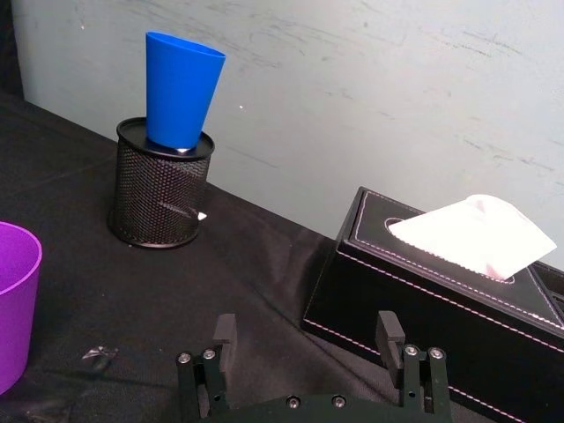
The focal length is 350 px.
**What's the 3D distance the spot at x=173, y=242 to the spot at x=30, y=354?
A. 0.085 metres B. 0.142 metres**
B. 0.142 metres

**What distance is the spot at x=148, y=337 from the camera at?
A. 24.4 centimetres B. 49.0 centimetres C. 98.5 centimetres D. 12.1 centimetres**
A. 24.4 centimetres

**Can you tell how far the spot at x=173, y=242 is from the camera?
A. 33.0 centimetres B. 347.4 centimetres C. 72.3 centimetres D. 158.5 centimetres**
A. 33.0 centimetres

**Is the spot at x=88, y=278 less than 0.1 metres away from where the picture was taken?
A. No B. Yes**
A. No

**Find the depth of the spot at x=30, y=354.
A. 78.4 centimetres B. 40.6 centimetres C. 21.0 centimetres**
C. 21.0 centimetres

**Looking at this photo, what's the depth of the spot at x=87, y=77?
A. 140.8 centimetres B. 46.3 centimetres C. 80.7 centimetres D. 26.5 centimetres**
C. 80.7 centimetres

